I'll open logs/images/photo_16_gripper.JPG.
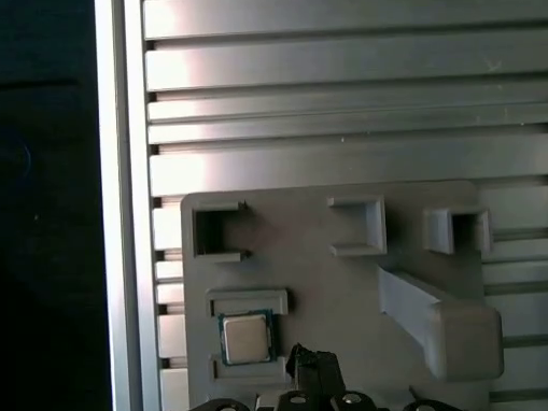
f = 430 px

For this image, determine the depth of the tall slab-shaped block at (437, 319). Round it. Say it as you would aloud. seven inches
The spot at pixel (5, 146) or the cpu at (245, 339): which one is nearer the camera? the cpu at (245, 339)
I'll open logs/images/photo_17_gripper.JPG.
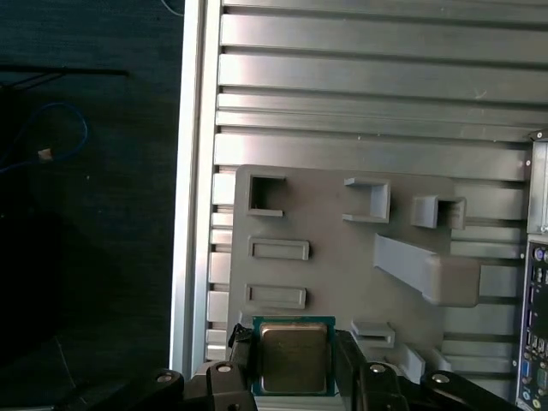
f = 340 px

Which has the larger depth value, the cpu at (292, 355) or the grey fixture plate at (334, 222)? the grey fixture plate
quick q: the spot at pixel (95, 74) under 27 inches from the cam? no
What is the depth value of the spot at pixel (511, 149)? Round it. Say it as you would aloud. thirteen inches
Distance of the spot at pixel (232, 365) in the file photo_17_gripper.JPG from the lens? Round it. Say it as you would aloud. four inches
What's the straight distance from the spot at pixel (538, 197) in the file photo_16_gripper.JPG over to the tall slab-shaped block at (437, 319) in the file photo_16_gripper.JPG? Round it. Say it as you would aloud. eight inches
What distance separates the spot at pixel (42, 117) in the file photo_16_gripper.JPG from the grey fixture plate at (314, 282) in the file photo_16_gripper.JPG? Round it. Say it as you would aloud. forty-six inches
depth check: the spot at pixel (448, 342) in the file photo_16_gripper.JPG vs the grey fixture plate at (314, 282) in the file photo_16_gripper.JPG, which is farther the grey fixture plate at (314, 282) in the file photo_16_gripper.JPG
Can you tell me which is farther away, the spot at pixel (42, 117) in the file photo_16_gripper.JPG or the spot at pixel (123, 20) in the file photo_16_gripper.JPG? the spot at pixel (42, 117) in the file photo_16_gripper.JPG
